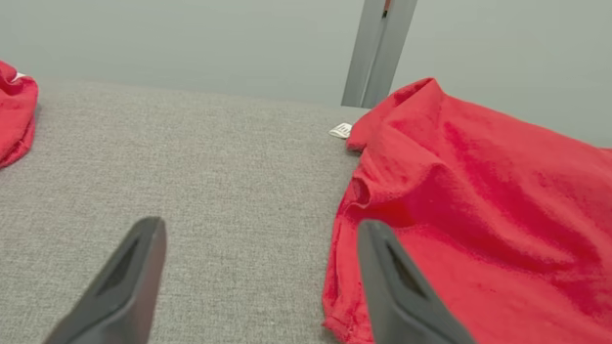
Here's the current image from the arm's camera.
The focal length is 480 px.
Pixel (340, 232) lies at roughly 28.2cm from the camera.
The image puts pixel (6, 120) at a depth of 30.8cm.
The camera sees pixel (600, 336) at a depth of 25.1cm.
